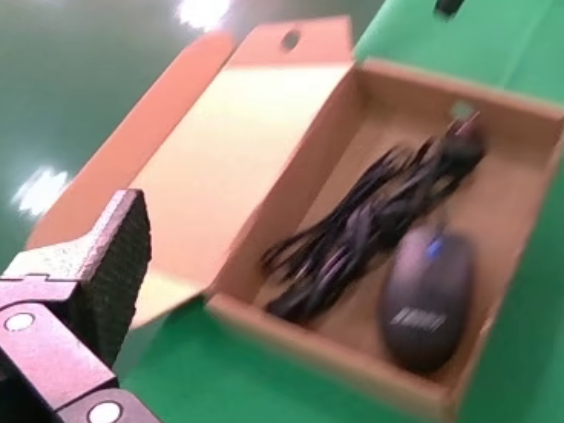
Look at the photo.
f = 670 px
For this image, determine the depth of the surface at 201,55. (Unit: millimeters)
About 637 millimeters.
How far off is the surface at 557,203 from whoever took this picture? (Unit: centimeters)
Depth: 49 centimeters.
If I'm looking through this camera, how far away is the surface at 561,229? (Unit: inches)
19 inches, roughly.
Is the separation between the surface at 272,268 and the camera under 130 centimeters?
Yes.
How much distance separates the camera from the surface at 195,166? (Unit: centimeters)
57 centimeters or so.
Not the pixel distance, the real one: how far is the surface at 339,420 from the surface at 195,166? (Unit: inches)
About 9 inches apart.
